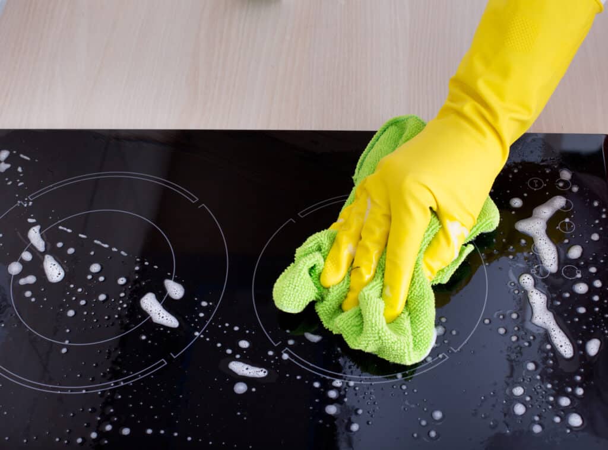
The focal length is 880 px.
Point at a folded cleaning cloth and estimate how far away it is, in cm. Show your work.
Position in the image: (371, 303)
Edges: (354, 347), (418, 119)
Size in the image = sqrt((418 - 354)^2 + (347 - 119)^2) = 237 px
Real size: about 21.0 cm
Depth = focal length * real size / size in the image = 880 * 21.0 / 237 = 78.0 cm
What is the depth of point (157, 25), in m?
1.026
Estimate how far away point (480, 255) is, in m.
0.833
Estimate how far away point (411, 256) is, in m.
0.764
